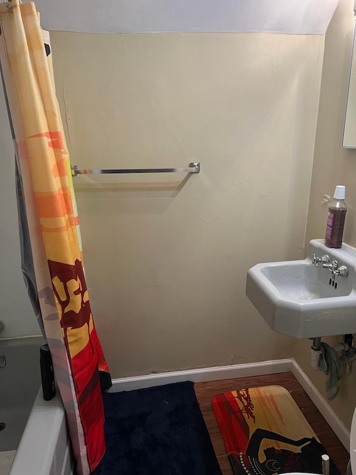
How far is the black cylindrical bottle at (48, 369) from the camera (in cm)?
129.7
